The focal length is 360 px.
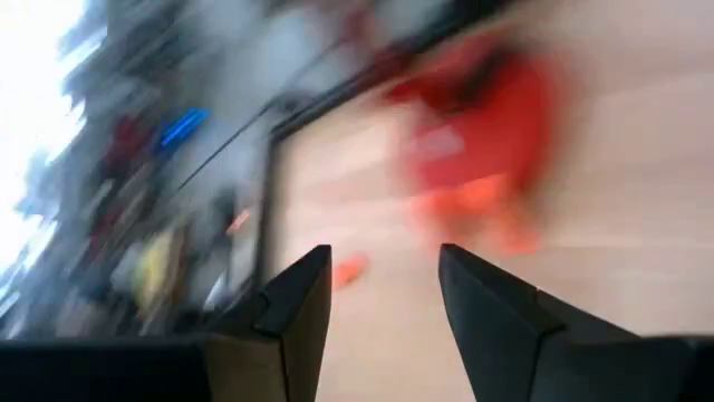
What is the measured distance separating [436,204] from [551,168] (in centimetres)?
8.3

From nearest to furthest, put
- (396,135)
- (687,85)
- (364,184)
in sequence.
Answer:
(687,85) < (396,135) < (364,184)

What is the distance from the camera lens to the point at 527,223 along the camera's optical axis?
0.244m

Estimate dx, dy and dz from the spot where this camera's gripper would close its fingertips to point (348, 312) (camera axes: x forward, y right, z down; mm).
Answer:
(295, -18, 107)

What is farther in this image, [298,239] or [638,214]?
[298,239]

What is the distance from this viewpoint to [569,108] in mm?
229

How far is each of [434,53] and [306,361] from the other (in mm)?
325

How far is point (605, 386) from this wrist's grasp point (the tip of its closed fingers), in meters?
0.067

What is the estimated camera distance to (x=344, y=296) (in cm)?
41.4

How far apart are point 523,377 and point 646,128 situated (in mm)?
196

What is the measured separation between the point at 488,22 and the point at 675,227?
0.199 meters

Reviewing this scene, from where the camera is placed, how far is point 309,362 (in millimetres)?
78

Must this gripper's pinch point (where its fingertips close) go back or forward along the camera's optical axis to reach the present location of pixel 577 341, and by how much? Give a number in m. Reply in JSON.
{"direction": "back", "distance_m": 0.053}

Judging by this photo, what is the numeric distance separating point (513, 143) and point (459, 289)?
0.559 ft

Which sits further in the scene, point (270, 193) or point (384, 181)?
point (270, 193)

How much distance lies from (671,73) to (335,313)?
363 millimetres

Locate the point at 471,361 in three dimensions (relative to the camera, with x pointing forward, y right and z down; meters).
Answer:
(0.085, 0.027, 0.038)

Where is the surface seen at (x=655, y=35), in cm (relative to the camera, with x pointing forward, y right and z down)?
(19.7, 16.4, -9.0)

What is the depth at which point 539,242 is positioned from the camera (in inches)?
9.27

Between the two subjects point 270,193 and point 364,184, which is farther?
point 270,193

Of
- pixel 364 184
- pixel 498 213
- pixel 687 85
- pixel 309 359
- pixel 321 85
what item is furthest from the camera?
pixel 321 85

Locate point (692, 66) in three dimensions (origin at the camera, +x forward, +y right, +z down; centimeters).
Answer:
(18.2, 17.0, -6.7)

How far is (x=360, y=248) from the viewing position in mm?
398

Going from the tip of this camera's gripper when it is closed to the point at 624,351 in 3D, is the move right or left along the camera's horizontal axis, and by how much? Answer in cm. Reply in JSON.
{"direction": "right", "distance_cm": 2.2}

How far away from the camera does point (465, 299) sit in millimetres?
88

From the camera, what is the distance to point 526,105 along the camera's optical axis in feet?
0.760

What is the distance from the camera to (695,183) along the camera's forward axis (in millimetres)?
175
